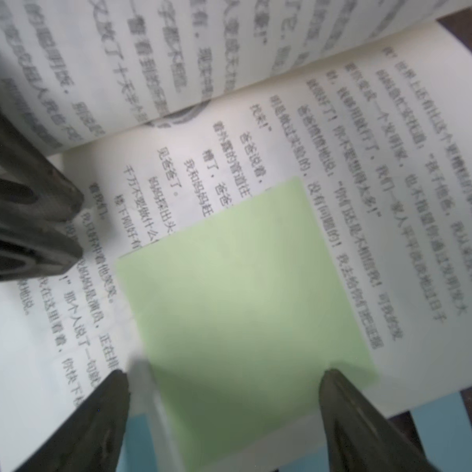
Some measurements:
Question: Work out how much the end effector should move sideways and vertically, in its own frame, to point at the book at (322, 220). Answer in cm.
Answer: It's 3.8 cm to the right and 4.5 cm up in the gripper's frame.

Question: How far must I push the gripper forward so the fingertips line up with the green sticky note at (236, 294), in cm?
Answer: 2.3 cm forward.

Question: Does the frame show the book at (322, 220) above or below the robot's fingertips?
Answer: In the frame, the book at (322, 220) is above the robot's fingertips.

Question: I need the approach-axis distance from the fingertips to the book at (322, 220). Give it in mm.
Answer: It's 33 mm.

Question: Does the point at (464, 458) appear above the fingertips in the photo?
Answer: No.

